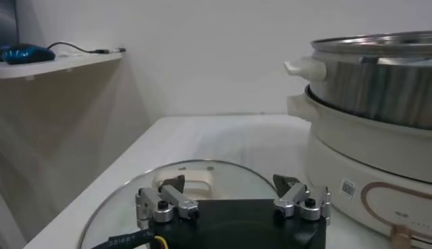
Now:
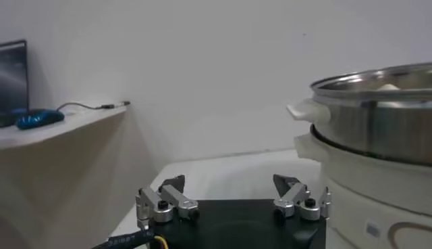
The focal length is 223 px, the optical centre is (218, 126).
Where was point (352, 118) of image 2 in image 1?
[349, 75]
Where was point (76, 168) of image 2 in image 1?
[70, 113]
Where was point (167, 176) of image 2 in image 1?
[159, 129]
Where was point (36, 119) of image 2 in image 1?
[24, 54]
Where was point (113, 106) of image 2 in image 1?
[108, 52]
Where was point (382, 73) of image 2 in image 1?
[390, 38]
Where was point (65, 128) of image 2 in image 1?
[54, 67]
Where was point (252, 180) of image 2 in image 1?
[242, 139]
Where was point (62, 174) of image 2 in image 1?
[56, 119]
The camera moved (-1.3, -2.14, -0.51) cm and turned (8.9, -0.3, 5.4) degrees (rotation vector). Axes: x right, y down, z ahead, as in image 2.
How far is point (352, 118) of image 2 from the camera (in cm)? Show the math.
Match in image 1: (349, 75)
Lens distortion: small
Without the rotation = (349, 75) rotated by (-8.9, 0.3, -5.4) degrees = (343, 99)
Shift in y = 99 - 118 = -19 px
Pixels from centre = 99 - 126 = -27 px
Depth = (focal length · move down - pixels from centre · move ahead) / shift = (223 · (-2.14) - (-27) · (-0.51)) / (-19) = (-477.22 - 13.77) / (-19) = -490.99 / (-19) = 25.8 cm
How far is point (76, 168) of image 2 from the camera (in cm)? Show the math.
Match in image 1: (70, 113)
Lens distortion: small
Without the rotation = (70, 113) rotated by (-8.9, 0.3, -5.4) degrees = (72, 162)
Shift in y = 162 - 168 = -6 px, too small to triangulate
Depth by eye ≈ 75.5 cm
